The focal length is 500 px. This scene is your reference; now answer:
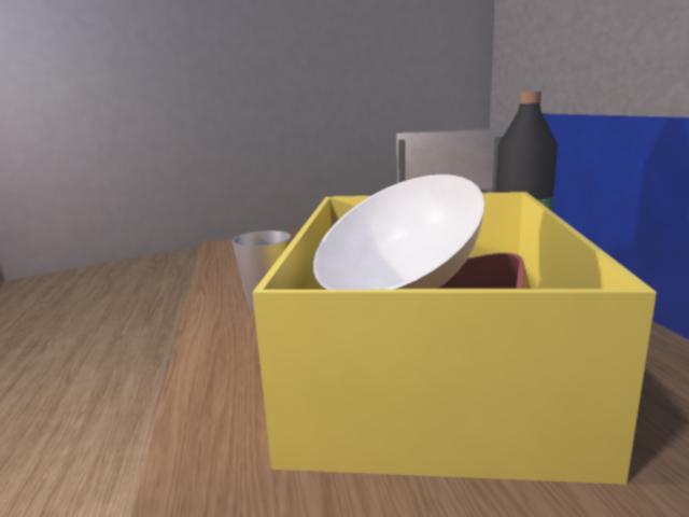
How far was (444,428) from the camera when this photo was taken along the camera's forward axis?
1.356ft

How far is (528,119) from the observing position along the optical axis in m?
0.74

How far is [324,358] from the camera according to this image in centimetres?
40.6

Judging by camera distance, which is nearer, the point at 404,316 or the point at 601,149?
the point at 404,316

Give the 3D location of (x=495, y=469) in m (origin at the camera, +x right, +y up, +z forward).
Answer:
(0.128, -0.178, 0.420)

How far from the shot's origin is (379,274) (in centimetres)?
55.2

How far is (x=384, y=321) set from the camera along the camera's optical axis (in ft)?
1.28

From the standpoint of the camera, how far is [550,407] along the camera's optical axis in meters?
0.40

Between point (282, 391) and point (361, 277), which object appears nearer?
point (282, 391)

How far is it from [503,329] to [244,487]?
0.837 ft

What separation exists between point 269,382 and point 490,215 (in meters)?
0.47

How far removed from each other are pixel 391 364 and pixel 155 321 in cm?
224.9

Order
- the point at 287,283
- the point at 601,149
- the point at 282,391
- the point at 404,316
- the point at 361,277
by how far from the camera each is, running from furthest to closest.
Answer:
the point at 601,149, the point at 361,277, the point at 287,283, the point at 282,391, the point at 404,316

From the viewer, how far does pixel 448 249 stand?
0.53m

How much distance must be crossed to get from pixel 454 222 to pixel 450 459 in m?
0.24

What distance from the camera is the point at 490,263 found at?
1.939 ft

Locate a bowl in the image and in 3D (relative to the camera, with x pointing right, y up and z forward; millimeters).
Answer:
[403,237], at (68, 24, 576)

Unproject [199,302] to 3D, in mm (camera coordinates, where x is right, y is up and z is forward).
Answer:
(-243, -73, 836)
